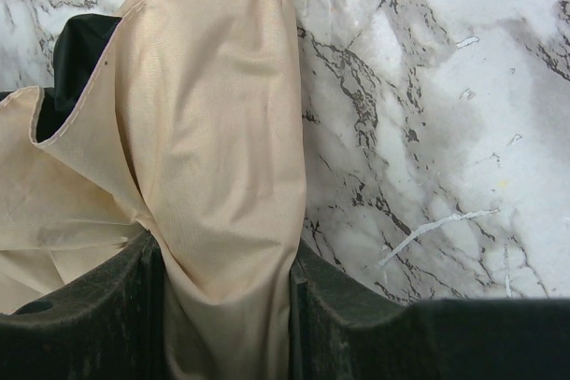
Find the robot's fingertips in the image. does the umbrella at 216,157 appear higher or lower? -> higher
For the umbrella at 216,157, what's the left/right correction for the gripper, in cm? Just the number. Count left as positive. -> +0.1
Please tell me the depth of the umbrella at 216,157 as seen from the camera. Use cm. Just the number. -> 10.3
